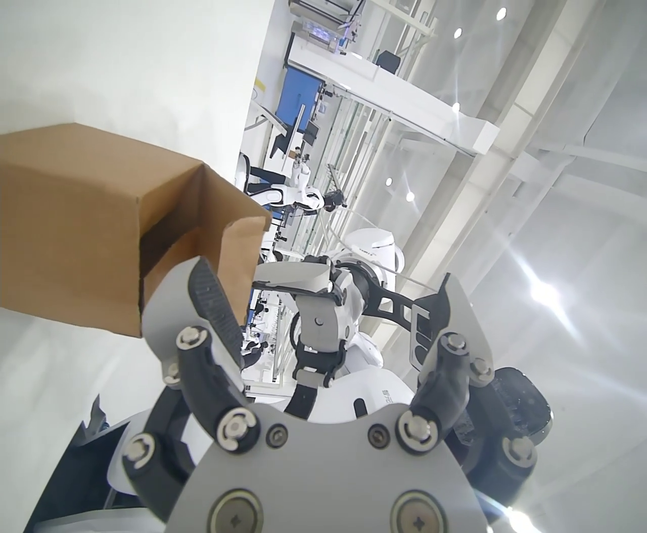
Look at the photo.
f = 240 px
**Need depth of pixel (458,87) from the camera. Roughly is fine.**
Roughly 4.3 m from the viewpoint.

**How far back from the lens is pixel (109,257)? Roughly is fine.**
Roughly 0.1 m.

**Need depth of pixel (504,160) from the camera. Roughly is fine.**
4.1 m or so.

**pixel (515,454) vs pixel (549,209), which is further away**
Pixel (549,209) is deeper.

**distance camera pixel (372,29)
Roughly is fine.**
I'd estimate 4.5 m.

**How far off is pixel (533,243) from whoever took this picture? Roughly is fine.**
Its depth is about 3.9 m.

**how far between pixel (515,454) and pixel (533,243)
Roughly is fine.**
Looks like 5.1 m.

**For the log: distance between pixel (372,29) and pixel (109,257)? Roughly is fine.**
6.4 m or so.

